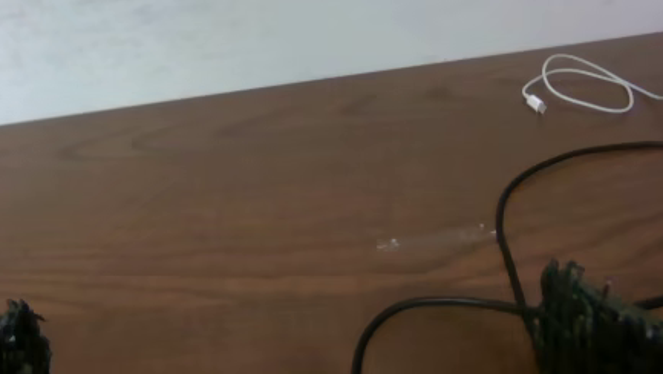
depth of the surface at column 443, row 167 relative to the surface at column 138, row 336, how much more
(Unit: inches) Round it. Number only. 4
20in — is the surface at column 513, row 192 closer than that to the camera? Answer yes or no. yes
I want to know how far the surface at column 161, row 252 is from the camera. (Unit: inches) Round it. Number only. 15
